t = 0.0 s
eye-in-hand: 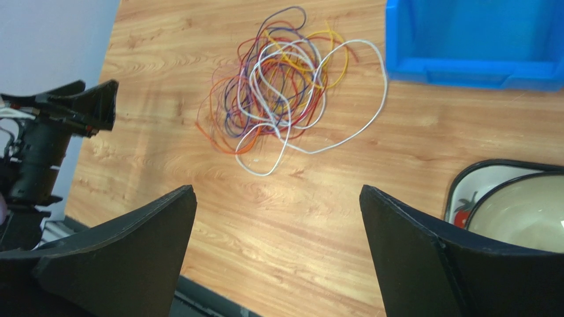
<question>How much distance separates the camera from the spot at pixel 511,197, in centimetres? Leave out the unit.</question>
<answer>23.9</answer>
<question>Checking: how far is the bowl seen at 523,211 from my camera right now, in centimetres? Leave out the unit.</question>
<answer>25.3</answer>
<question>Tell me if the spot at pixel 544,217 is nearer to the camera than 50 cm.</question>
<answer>Yes</answer>
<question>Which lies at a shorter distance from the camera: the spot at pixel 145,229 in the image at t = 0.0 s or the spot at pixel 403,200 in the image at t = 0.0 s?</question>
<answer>spot at pixel 145,229 in the image at t = 0.0 s</answer>
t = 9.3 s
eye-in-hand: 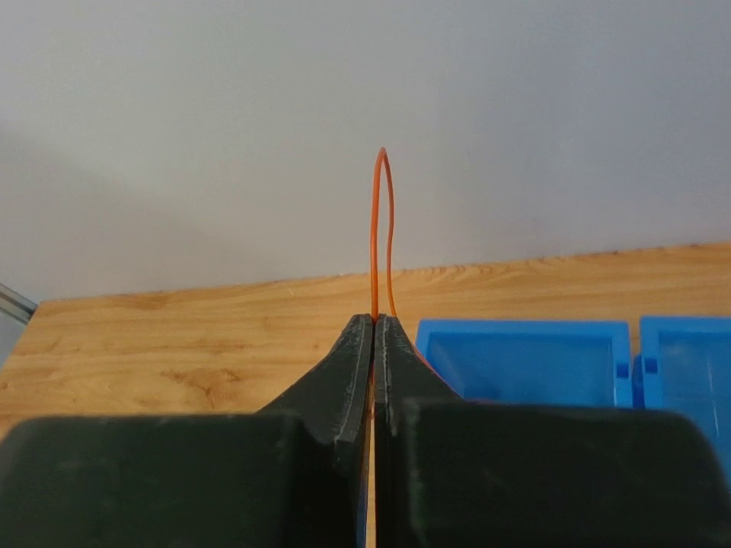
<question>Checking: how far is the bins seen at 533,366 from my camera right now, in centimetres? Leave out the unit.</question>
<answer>39.6</answer>
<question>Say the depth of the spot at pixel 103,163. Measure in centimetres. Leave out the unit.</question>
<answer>50.7</answer>
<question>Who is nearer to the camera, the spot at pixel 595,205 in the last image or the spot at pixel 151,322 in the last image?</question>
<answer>spot at pixel 595,205 in the last image</answer>
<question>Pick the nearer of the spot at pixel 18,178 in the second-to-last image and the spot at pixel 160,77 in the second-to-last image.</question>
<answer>spot at pixel 18,178 in the second-to-last image</answer>
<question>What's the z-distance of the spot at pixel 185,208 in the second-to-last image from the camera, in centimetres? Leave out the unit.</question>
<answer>13.2</answer>
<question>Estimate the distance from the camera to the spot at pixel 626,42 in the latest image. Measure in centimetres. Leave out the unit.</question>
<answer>31.6</answer>
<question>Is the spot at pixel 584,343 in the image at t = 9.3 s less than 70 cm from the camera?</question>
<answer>Yes</answer>
